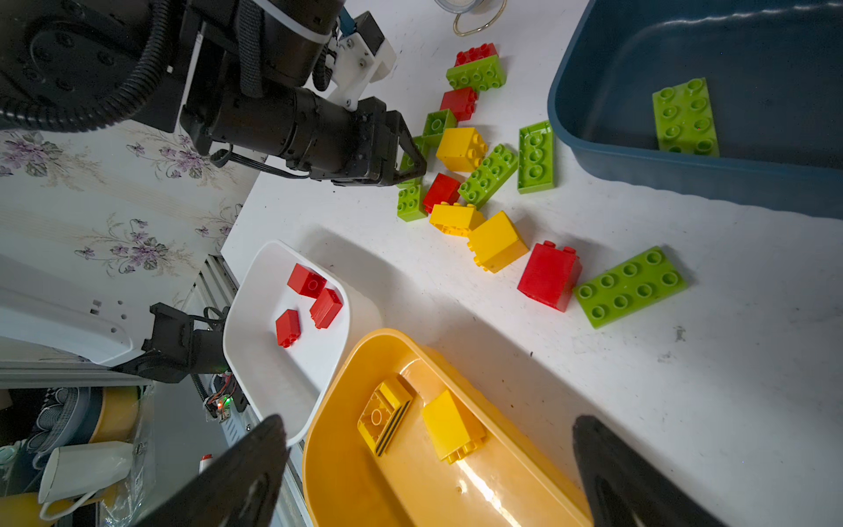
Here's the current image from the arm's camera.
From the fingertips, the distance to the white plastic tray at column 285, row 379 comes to 364 millimetres.
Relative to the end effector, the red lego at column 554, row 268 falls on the right.
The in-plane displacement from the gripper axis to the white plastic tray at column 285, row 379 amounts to 185 millimetres to the left and 220 millimetres down.
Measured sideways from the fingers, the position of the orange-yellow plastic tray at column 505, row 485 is 62 millimetres to the right.
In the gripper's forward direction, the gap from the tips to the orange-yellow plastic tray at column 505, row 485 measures 68 millimetres.
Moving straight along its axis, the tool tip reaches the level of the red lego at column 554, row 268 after 133 millimetres.
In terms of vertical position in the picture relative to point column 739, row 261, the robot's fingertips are further down.
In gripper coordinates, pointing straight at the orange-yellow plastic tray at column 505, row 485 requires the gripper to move down.
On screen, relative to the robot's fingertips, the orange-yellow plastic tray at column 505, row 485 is lower.
